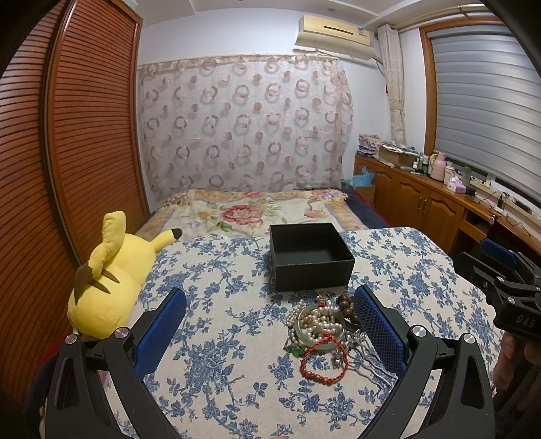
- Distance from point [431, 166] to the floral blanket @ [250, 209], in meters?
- roughly 1.606 meters
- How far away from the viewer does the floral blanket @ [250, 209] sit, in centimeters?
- roughly 133.0 centimeters
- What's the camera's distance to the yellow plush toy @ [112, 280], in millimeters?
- roughly 450 millimeters
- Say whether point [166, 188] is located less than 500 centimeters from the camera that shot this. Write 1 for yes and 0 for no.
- 1
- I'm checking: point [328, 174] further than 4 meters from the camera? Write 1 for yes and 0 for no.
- 0
